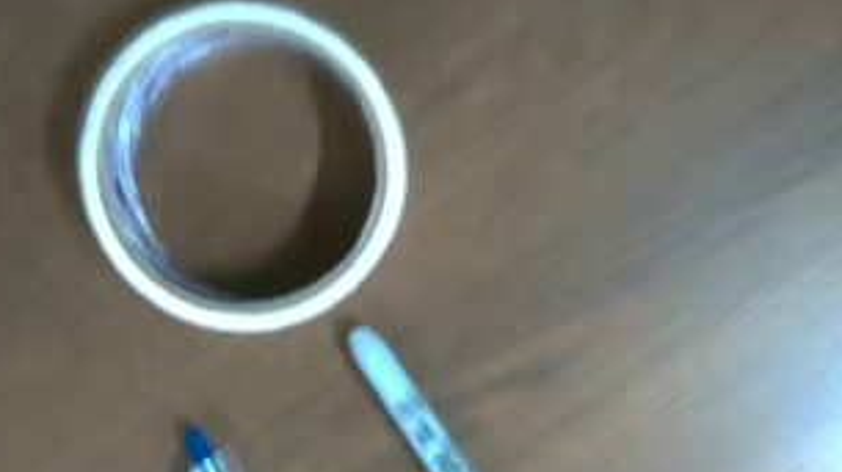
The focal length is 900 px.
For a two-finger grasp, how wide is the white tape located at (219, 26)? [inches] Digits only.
3.6

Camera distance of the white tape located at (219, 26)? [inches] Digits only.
9.9

